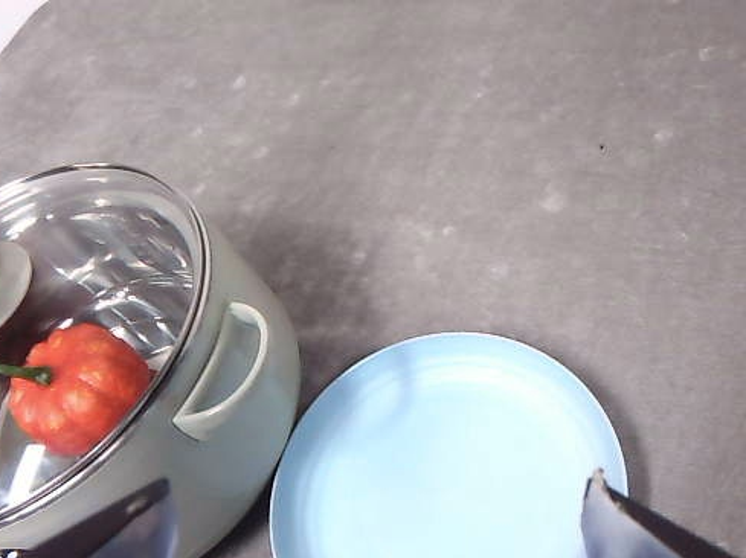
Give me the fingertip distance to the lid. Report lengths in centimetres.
39.2
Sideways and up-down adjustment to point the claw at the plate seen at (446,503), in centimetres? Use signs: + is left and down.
(-3.9, 14.5)
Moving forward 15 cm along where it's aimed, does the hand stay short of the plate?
yes
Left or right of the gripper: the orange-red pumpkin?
left
